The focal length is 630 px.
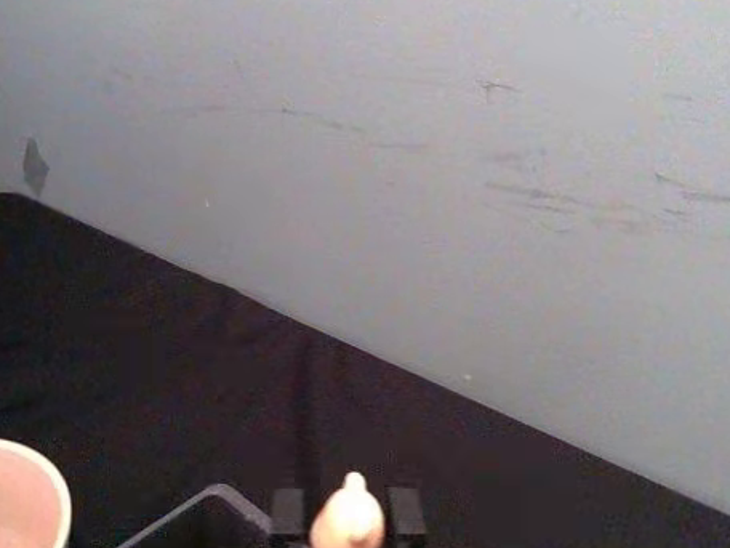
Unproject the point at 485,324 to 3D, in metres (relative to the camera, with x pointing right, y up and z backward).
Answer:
(0.084, -0.036, -0.448)

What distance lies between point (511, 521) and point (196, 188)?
15.90 inches

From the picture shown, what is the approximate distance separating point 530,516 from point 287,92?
346mm

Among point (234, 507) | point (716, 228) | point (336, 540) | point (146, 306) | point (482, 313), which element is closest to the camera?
point (336, 540)

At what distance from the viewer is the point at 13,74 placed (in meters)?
0.73

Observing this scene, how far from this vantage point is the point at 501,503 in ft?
1.22

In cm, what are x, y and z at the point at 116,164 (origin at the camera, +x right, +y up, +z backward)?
(-26.6, 11.7, -66.2)

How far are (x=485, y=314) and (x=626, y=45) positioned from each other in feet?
0.61

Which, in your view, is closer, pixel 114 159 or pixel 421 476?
pixel 421 476

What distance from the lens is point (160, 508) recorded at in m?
0.35

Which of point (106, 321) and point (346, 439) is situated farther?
point (106, 321)

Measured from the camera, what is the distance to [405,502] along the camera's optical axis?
0.15 m

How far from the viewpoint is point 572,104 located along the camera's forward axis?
14.61 inches

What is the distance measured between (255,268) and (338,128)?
0.542 feet

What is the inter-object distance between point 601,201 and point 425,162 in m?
0.12

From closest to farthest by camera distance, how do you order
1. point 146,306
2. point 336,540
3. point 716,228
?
point 336,540
point 716,228
point 146,306

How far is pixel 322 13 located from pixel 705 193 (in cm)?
27.2

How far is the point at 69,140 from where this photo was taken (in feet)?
2.30

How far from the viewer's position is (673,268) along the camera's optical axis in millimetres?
365

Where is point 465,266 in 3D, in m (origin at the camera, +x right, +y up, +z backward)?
(0.069, 0.005, -0.445)

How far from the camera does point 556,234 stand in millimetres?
399

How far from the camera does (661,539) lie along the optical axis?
357mm

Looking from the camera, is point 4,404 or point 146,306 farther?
point 146,306
